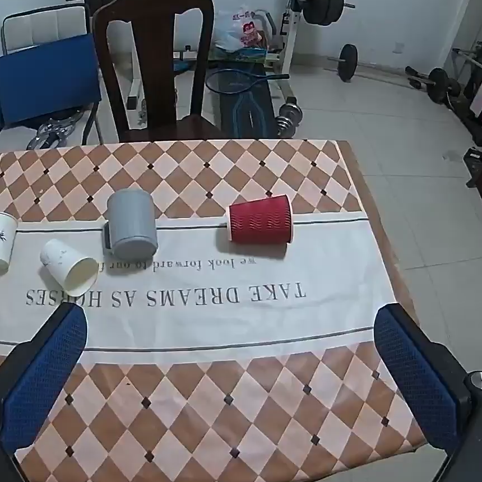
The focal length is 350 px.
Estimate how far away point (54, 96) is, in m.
1.185
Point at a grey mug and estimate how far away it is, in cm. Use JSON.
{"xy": [131, 223], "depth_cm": 52.1}
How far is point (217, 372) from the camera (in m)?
0.460
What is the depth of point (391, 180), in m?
1.757
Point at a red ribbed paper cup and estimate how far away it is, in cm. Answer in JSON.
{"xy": [260, 221], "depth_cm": 55.6}
